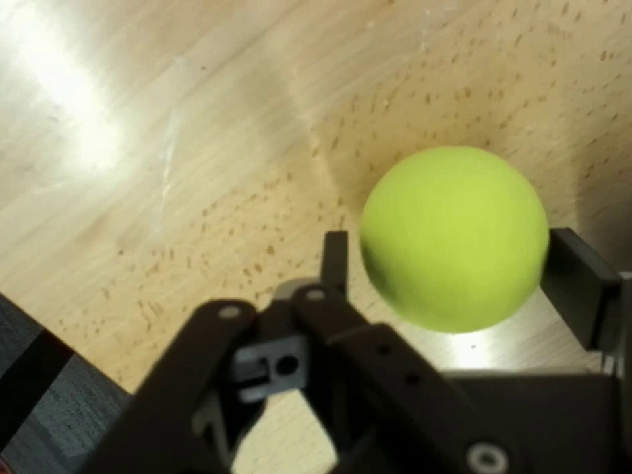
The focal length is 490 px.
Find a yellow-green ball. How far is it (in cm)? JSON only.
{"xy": [454, 239], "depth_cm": 13.5}
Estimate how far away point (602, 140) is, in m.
0.181
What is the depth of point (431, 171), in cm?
14.3
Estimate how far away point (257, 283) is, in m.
0.191
